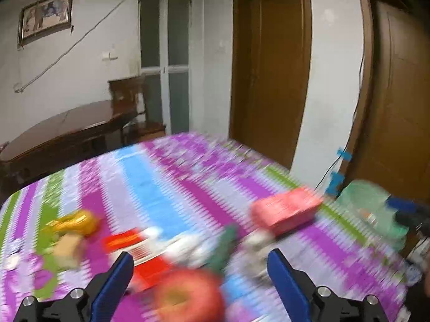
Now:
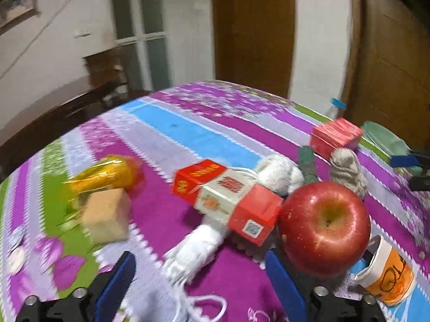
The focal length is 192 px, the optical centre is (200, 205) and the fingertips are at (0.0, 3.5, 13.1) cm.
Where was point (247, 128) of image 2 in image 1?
[200, 194]
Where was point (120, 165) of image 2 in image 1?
[84, 219]
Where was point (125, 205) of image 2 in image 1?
[81, 248]
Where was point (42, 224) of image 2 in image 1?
[34, 242]
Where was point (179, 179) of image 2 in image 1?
[105, 243]
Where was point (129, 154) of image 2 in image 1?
[100, 205]
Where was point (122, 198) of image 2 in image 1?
[80, 243]
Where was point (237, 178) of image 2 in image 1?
[147, 248]
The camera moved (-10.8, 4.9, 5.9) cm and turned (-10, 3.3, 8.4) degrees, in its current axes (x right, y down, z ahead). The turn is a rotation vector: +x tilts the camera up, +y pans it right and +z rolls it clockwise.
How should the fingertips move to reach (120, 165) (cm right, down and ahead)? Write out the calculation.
In image 1: (84, 219)
Lens distortion: too large to triangulate
Depth by eye ≈ 19.6 cm
Right of the camera ≈ -8.8 cm
Down from the camera ≈ -4.4 cm
Offset = (right, down, depth) - fingertips = (-8.8, -4.4, 19.6) - (0.0, 3.5, 13.1) = (-8.8, -7.9, 6.5) cm
Between the fingers? no
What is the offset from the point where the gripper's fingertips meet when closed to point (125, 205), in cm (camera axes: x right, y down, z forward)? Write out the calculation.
In image 1: (81, 248)
Lens distortion: too large to triangulate
Depth by eye ≈ 18.2 cm
Right of the camera ≈ -7.5 cm
Down from the camera ≈ 0.1 cm
Offset = (right, down, depth) - fingertips = (-7.5, 0.1, 18.2) - (0.0, 3.5, 13.1) = (-7.5, -3.4, 5.1) cm
Between the fingers? no
